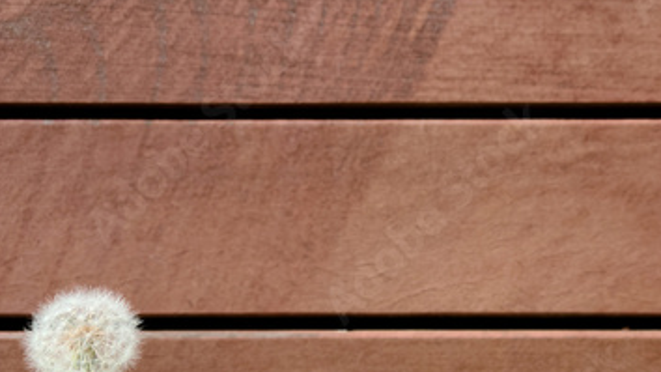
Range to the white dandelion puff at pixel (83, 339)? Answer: 0.356m
